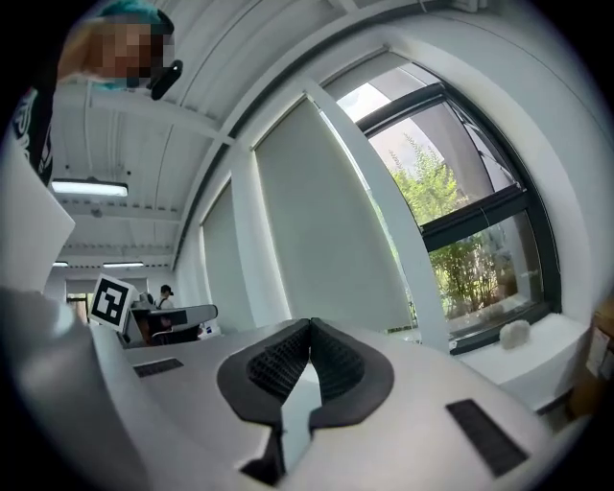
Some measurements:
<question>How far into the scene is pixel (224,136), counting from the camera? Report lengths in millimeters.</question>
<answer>About 1319 mm from the camera.</answer>
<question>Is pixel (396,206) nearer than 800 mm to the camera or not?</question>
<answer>yes</answer>
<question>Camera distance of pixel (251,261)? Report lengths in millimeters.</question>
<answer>I'd estimate 1070 mm.</answer>
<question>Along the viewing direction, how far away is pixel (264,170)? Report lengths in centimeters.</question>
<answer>127.1 cm.</answer>
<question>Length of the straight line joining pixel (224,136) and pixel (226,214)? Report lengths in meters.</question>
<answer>Just about 0.977 m.</answer>
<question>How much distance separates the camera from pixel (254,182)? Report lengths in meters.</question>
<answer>Depth: 1.282 m.</answer>
